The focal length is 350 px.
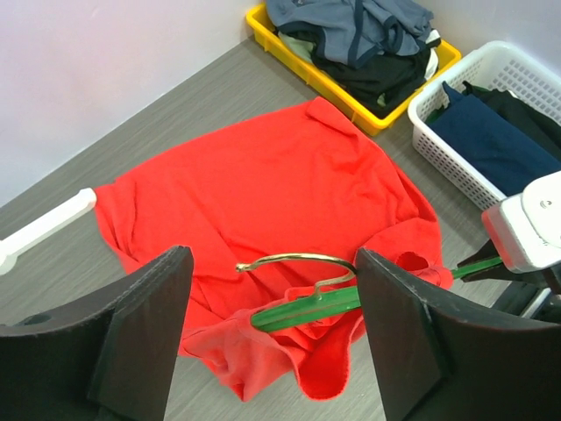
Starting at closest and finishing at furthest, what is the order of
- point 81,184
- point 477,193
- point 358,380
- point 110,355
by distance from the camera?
1. point 110,355
2. point 358,380
3. point 477,193
4. point 81,184

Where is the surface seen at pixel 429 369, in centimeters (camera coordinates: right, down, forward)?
(3.4, 3.6, 7.8)

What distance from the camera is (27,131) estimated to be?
0.550 metres

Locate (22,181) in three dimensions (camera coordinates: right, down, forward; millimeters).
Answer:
(-461, -54, 606)

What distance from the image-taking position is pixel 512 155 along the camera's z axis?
52.1 centimetres

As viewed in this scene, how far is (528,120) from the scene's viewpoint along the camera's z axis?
56.8 cm

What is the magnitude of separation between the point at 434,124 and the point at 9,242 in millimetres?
733

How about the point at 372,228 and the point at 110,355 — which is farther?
the point at 372,228

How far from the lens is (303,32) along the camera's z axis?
633 millimetres

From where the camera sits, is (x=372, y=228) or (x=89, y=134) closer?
(x=372, y=228)

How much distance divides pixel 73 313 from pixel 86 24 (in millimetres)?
570

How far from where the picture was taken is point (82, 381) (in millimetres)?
66

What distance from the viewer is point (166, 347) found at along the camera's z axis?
11.4cm

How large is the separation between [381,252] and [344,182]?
144 millimetres

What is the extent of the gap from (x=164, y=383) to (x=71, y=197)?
0.616 meters

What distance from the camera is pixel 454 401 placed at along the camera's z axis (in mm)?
71

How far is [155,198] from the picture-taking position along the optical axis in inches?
23.93
